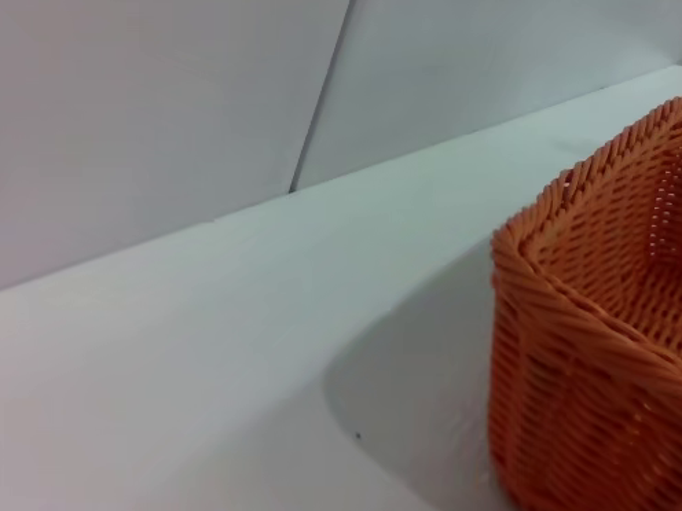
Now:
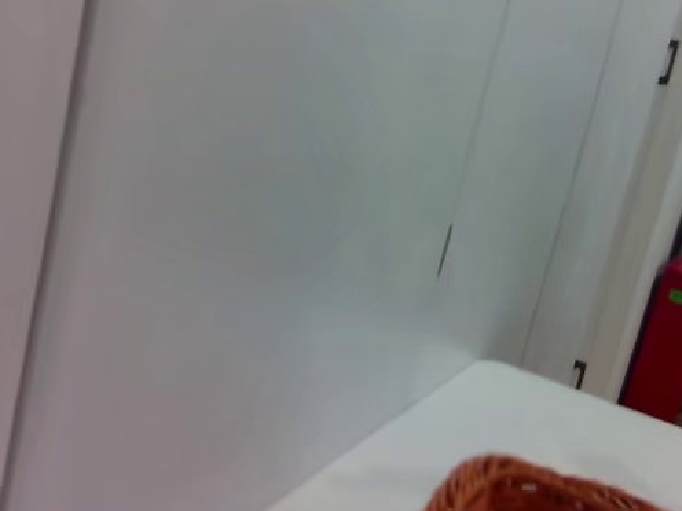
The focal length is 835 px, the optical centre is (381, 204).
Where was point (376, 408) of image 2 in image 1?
[582, 75]
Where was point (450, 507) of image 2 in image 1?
[662, 123]
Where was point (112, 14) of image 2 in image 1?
out of view
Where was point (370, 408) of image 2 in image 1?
[578, 74]
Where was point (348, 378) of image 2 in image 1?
[569, 39]
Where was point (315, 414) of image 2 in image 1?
[538, 61]
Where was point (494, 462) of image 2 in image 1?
out of view
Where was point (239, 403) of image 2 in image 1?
[490, 28]
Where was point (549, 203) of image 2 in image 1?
out of view
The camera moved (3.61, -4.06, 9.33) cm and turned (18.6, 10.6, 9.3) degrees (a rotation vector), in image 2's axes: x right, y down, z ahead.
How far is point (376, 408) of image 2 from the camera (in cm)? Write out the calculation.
Match in image 1: (582, 75)
Lens distortion: small
With the camera's turn undone = (582, 75) rotated by (-18.6, -10.6, -9.3) degrees = (422, 330)
Shift in y = 330 - 408 = -78 px
Pixels from centre = 330 - 204 = 126 px
Depth = (focal length * move down - pixels from centre * move ahead) / shift = (835 * (-4.06) - 126 * 9.33) / (-78) = (-3390.1 - 1175.58) / (-78) = -4565.68 / (-78) = 58.5 cm
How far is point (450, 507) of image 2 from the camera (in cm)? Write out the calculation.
Match in image 1: (662, 123)
Lens distortion: small
With the camera's turn undone = (662, 123) rotated by (-18.6, -10.6, -9.3) degrees = (506, 363)
Shift in y = 363 - 507 = -144 px
Pixels from centre = 363 - 204 = 159 px
Depth = (focal length * move down - pixels from centre * move ahead) / shift = (835 * (-4.06) - 159 * 9.33) / (-144) = (-3390.1 - 1483.47) / (-144) = -4873.57 / (-144) = 33.8 cm
